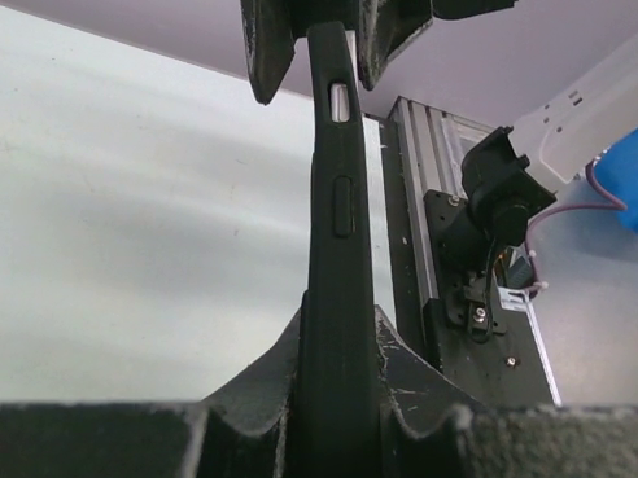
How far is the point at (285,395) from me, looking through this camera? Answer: Approx. 81 mm
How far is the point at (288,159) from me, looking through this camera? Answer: Approx. 606 mm
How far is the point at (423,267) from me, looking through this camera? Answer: Approx. 546 mm
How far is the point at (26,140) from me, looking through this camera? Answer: Approx. 497 mm
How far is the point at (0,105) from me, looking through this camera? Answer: Approx. 517 mm
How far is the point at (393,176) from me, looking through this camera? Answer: Approx. 661 mm
